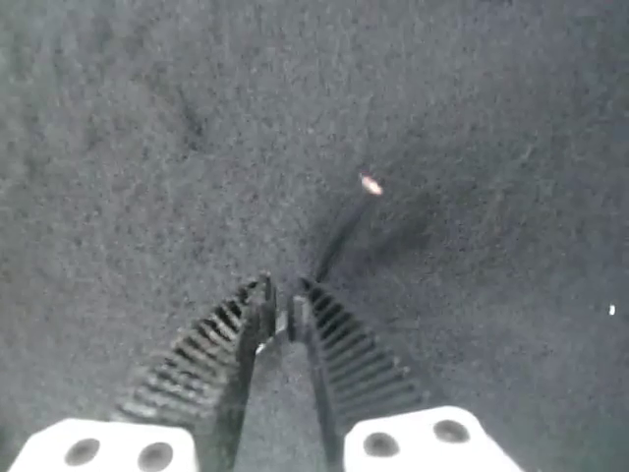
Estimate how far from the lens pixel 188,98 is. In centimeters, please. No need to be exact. approximately 13cm
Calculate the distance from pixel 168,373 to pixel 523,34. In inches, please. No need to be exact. approximately 5in
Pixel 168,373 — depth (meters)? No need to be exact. approximately 0.09m
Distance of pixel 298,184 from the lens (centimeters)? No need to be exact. approximately 13cm
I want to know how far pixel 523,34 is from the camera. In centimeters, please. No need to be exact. approximately 12cm
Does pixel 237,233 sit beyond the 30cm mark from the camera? no
